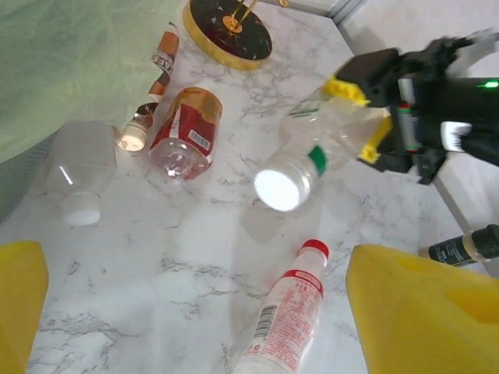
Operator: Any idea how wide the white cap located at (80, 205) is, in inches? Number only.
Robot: 1.2
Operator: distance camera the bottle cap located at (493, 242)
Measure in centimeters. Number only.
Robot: 47.4
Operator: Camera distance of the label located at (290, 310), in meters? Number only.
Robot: 0.343
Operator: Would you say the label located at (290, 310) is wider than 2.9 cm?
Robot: yes
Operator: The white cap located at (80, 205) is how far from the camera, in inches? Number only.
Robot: 12.5
